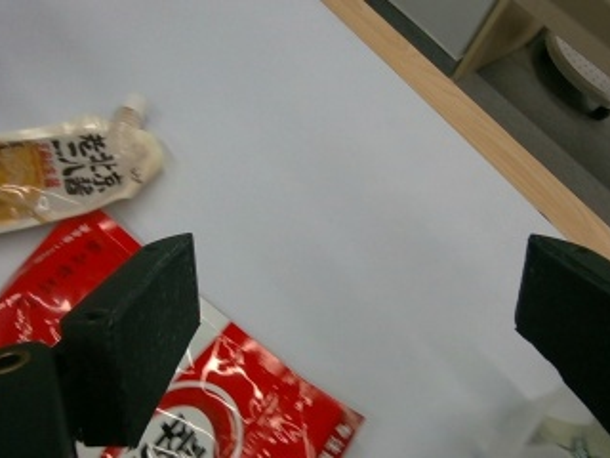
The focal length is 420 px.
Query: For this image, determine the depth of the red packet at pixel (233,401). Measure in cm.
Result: Roughly 23.7 centimetres.
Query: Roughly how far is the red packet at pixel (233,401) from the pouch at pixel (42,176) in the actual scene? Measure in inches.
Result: Roughly 7.3 inches.
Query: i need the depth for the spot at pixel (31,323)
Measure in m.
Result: Roughly 0.221 metres.
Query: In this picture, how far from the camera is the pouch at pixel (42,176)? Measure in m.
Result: Roughly 0.267 metres.
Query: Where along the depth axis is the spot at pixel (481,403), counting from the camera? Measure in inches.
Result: Roughly 10.8 inches.
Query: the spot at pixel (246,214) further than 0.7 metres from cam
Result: Nope.
